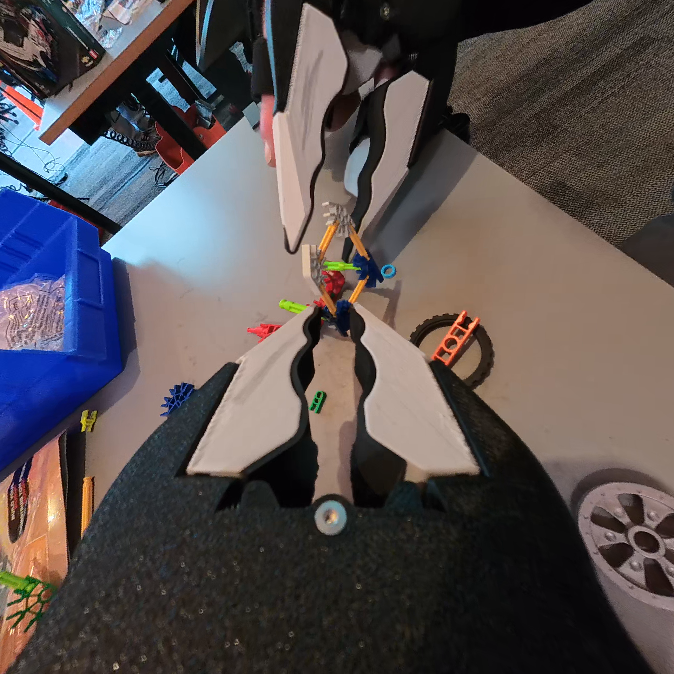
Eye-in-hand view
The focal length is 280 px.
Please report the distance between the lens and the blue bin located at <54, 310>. Estimated at 0.30 metres.
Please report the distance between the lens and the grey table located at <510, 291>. Estimated at 0.16 metres.
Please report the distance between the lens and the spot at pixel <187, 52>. Estimated at 1.05 metres.
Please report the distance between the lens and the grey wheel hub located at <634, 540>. Estimated at 0.11 metres.
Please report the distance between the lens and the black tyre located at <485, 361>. Estimated at 0.14 metres.
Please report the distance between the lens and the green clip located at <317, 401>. Estimated at 0.18 metres.
